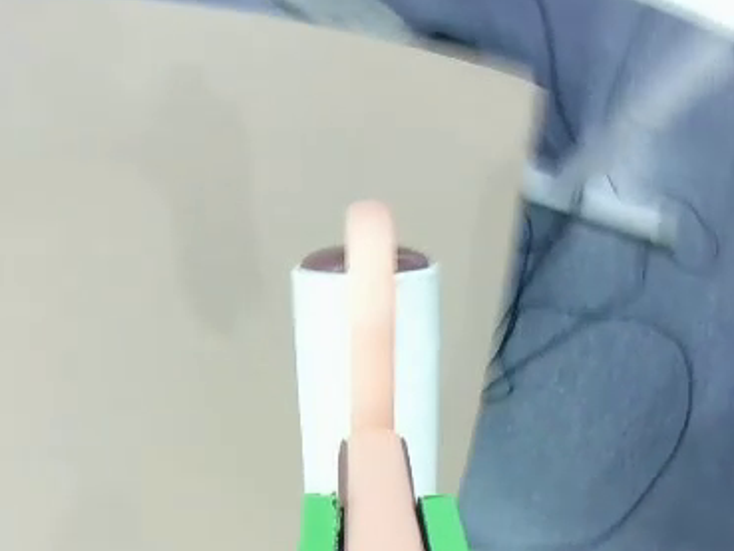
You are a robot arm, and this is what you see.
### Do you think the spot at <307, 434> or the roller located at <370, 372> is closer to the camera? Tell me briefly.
The roller located at <370, 372>, it seems.

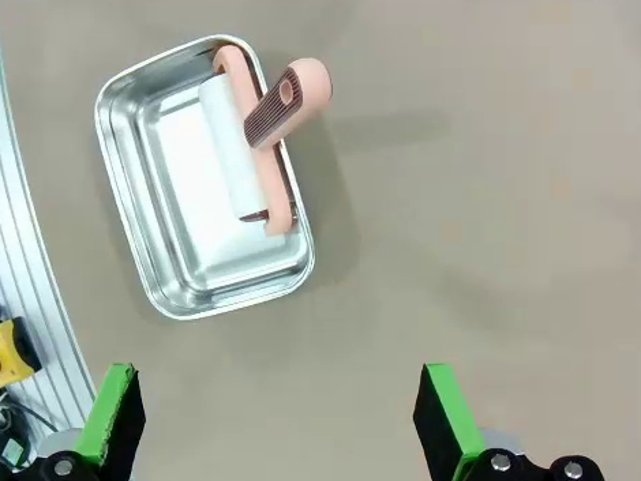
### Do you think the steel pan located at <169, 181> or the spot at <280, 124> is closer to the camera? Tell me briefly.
The spot at <280, 124>, it seems.

